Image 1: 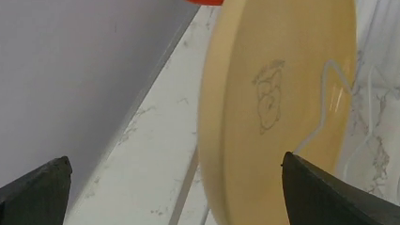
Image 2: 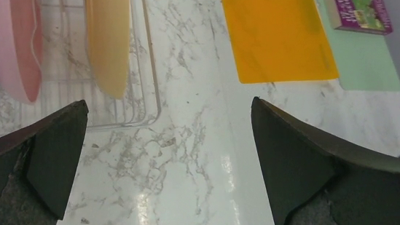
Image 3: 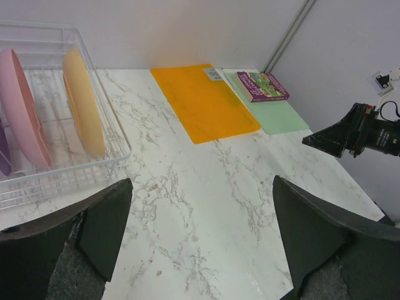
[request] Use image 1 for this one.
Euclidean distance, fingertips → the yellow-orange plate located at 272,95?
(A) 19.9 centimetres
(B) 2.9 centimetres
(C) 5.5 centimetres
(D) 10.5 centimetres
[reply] D
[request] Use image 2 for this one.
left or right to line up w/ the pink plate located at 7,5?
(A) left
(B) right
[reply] A
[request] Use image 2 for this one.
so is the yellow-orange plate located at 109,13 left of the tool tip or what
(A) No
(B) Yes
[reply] B
